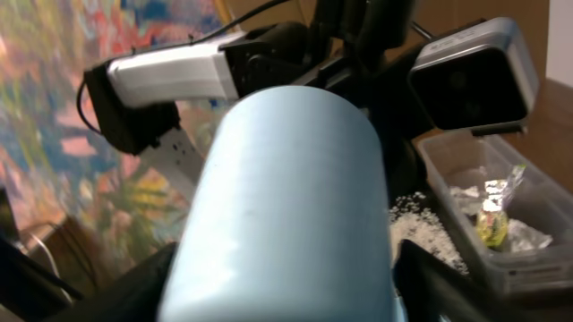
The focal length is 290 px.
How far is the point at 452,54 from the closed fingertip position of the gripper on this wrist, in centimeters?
11.5

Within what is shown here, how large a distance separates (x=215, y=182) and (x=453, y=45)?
0.402 feet

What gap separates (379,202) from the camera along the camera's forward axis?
9.1cm

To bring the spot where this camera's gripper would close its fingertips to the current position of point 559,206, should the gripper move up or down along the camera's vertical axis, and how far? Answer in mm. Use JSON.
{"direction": "down", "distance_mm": 30}

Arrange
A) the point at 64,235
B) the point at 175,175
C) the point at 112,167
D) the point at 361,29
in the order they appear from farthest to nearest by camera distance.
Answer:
the point at 64,235 > the point at 112,167 > the point at 175,175 > the point at 361,29

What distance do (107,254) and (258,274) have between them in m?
1.716

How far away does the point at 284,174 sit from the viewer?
0.268 feet

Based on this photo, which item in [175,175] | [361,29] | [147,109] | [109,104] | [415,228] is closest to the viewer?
[361,29]

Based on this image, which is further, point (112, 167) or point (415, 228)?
point (112, 167)

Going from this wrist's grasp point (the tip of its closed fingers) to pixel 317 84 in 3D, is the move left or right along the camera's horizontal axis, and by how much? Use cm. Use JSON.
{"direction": "right", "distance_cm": 1.9}

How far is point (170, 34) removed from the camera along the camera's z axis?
923mm

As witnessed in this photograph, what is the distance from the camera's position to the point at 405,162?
16.0cm

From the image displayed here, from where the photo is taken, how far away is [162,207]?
4.202 feet

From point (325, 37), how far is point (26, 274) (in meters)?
0.271

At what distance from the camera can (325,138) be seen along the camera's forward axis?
9.2 centimetres

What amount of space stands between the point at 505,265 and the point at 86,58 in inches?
48.30

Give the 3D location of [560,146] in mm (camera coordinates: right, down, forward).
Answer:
(562, -27, 586)

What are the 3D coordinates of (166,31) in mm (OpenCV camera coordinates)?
(-375, -408, 921)

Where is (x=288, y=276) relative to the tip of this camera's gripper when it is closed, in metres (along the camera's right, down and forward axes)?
(0.001, -0.009, -0.031)

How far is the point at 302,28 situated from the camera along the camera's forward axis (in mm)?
259

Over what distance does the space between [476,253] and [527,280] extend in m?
0.060

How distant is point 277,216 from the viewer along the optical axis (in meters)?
0.074

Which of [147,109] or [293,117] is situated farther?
[147,109]

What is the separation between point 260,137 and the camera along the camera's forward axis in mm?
92

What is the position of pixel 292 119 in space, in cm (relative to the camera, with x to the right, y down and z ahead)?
(0.3, -1.3, 9.5)

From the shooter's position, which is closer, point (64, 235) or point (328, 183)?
point (328, 183)

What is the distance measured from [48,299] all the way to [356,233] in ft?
0.771
